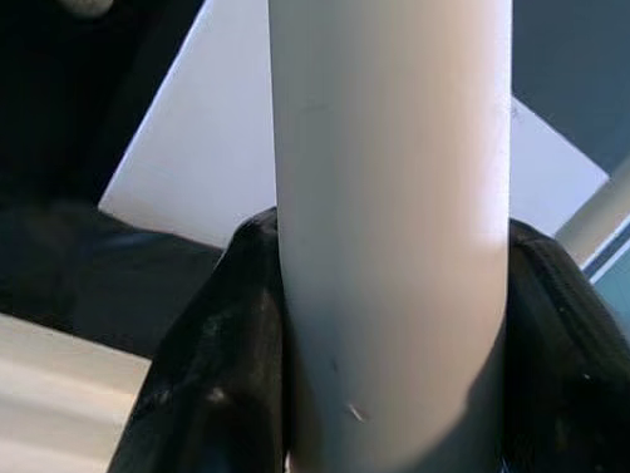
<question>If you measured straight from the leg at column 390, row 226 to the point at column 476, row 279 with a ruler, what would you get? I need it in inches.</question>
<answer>0.5 inches</answer>
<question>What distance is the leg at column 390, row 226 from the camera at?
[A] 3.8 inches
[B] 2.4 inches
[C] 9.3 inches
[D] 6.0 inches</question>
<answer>B</answer>
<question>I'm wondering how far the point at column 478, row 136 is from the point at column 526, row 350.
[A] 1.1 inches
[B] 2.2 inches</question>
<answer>A</answer>
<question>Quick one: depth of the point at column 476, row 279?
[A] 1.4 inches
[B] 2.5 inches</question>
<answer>B</answer>
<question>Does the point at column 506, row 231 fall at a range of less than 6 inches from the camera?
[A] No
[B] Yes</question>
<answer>B</answer>
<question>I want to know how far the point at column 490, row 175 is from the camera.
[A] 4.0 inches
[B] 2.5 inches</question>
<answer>B</answer>
